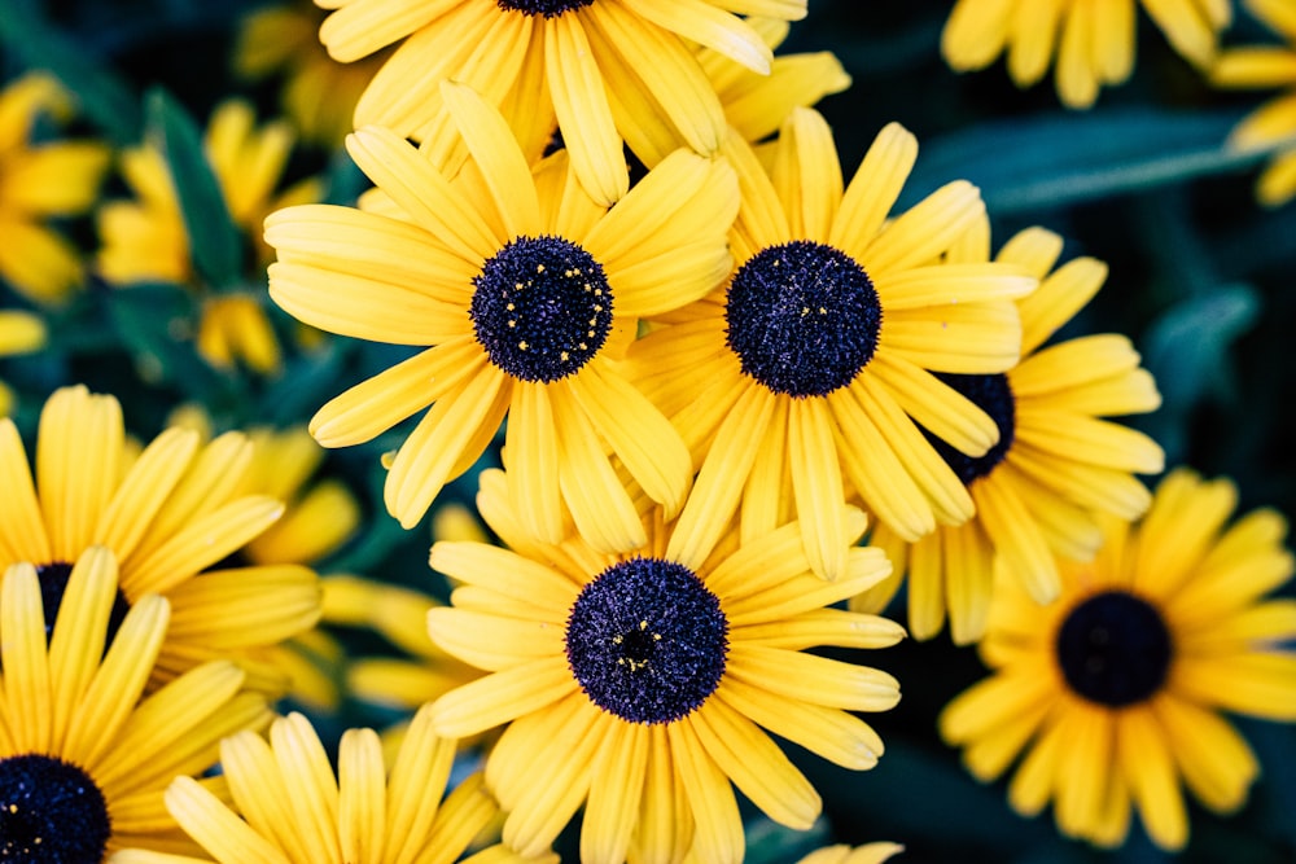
The span of the narrow yellow petal at pixel 583,110 from edge to edge is 0.006 m.
The estimated depth of the green leaf at pixel 1080,157 from the camera is 0.338 m.
The breadth of the black-eyed susan flower at pixel 832,350 is about 0.051 m.
